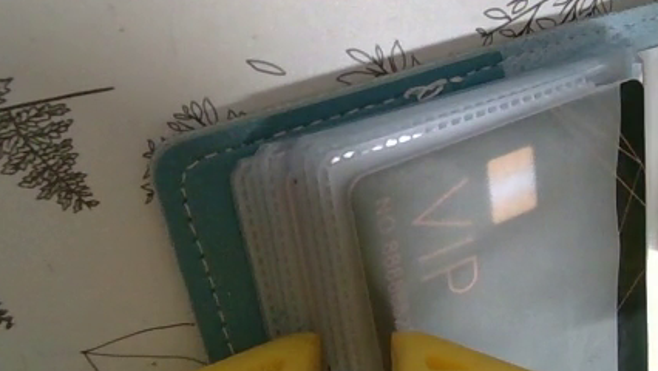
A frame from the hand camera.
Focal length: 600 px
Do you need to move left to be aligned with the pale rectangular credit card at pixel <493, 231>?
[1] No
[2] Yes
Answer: [1]
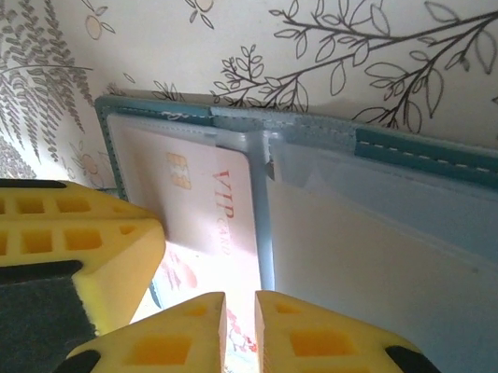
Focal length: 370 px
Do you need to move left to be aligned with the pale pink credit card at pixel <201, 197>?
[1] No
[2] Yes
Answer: [2]
